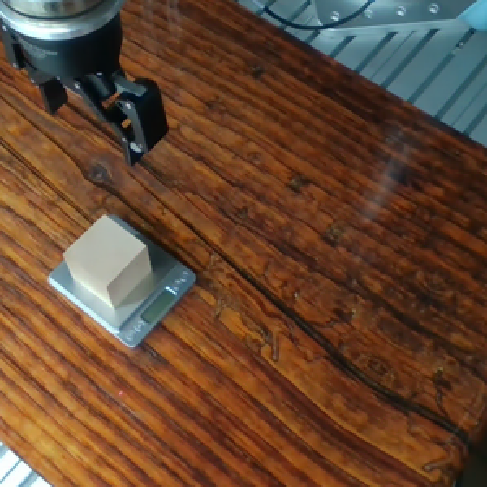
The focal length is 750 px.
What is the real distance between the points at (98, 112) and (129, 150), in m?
0.048
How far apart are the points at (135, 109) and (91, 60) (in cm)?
4.6
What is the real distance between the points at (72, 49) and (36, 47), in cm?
2.5
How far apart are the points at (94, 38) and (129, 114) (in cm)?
6.5
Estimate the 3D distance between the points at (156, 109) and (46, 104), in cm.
13.5
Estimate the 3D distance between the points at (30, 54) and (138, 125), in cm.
9.1
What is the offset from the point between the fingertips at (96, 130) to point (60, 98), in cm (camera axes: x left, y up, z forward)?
3.3, 2.9, 0.9
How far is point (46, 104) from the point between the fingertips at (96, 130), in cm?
4.9
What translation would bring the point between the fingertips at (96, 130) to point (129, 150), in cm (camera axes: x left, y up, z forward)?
-3.4, -1.9, -3.9
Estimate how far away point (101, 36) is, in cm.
51.4
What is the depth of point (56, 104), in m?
0.655
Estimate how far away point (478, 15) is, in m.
0.880
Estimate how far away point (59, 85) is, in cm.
64.3
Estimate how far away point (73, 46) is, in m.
0.505
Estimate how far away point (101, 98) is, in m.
0.568
